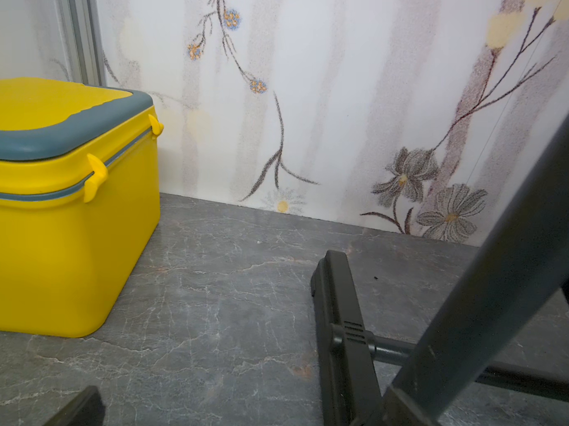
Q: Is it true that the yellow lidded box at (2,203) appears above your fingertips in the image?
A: Yes.
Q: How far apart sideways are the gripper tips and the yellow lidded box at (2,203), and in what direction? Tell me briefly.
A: 137 mm to the left, approximately.
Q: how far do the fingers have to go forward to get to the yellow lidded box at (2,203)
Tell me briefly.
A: I'd say 87 mm.
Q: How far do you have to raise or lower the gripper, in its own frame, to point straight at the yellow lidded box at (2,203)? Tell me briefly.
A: Estimate: 36 mm up.
